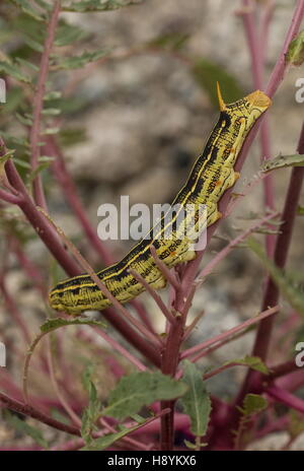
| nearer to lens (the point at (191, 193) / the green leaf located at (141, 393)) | green leaf located at (141, 393) |
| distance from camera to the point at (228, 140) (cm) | 25.9 |
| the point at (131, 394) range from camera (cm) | 22.5 |
